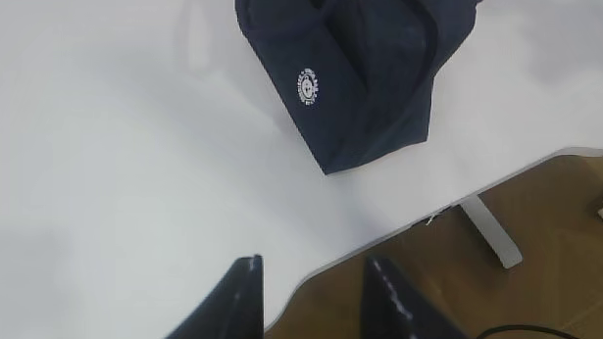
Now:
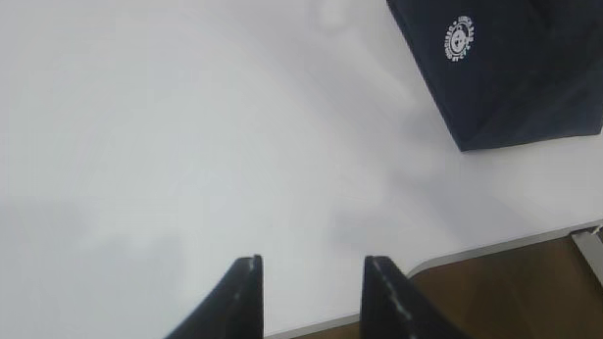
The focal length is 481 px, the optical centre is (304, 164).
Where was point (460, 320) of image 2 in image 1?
[340, 316]
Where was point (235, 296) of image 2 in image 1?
on the gripper
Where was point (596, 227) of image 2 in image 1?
[430, 218]
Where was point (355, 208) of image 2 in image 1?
[247, 240]
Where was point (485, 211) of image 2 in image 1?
[349, 221]
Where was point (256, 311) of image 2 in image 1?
on the gripper
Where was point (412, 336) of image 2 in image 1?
on the gripper
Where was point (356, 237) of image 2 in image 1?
hidden
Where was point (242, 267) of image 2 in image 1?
on the gripper
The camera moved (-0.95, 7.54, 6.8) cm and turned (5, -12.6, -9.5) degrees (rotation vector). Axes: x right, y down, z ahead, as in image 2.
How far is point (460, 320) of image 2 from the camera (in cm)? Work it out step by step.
Match in image 1: (340, 316)
Lens distortion: small
Corrected for the turn = (340, 316) rotated by (-5, 12.6, 9.5) degrees = (421, 383)
Shift in y = 383 - 320 = 63 px
Pixels from centre = 383 - 164 = 219 px
Depth = (focal length * move down - pixels from centre * move ahead) / shift = (481 * 7.54 - 219 * 6.8) / 63 = (3626.74 - 1489.2) / 63 = 2137.54 / 63 = 33.9 cm
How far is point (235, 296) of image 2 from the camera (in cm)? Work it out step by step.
Match in image 1: it moves with the camera, so can't triangulate
Depth ≈ 9.4 cm
